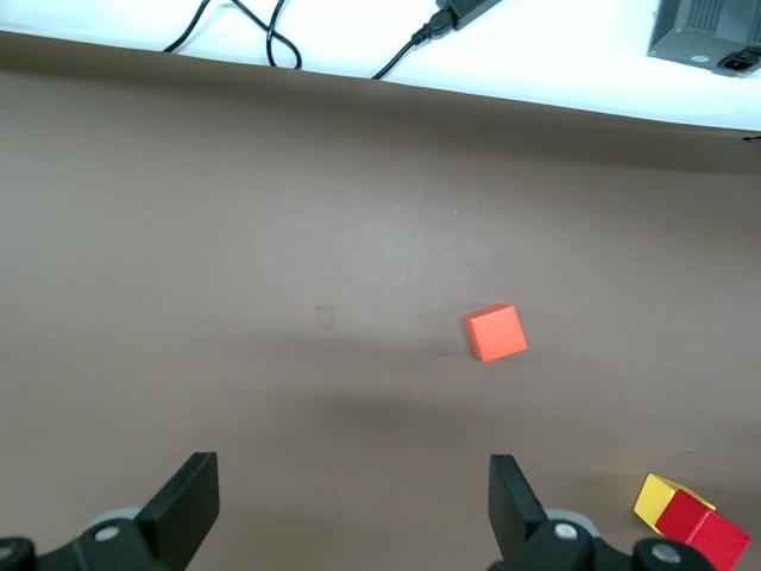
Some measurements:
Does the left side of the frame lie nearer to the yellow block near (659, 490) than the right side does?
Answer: no
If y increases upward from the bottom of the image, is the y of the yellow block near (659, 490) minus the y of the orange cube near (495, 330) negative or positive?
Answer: negative
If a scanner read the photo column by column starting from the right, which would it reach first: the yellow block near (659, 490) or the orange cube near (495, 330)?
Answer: the yellow block
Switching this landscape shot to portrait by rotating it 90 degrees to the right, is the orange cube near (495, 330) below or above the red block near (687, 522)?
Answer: above
